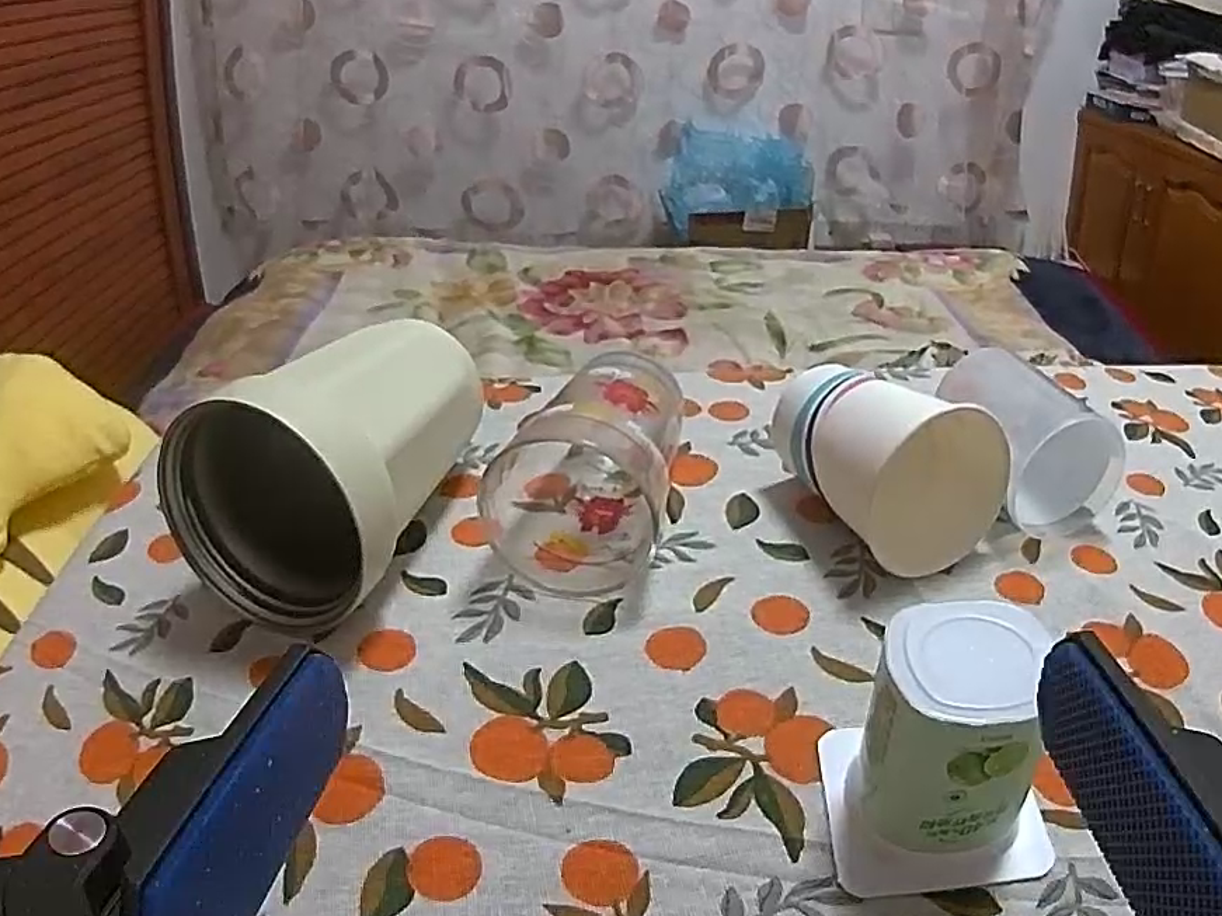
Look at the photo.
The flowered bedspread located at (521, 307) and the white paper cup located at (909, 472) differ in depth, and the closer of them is the white paper cup.
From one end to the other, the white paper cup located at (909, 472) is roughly 9.8 cm.
